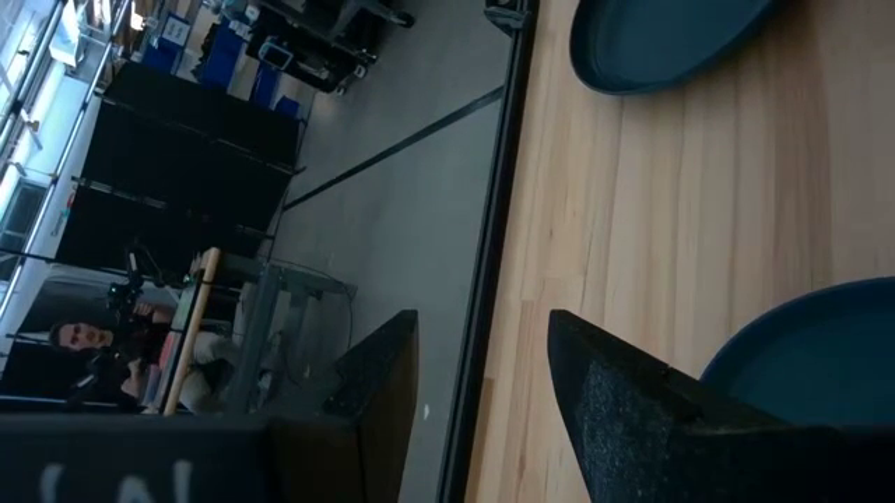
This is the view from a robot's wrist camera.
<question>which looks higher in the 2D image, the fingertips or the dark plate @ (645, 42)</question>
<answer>the dark plate @ (645, 42)</answer>
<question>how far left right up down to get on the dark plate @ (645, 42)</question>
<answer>right 15.8 centimetres, up 9.7 centimetres</answer>
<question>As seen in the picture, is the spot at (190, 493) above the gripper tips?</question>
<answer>no</answer>
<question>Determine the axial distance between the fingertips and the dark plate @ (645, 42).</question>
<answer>approx. 33.7 centimetres</answer>
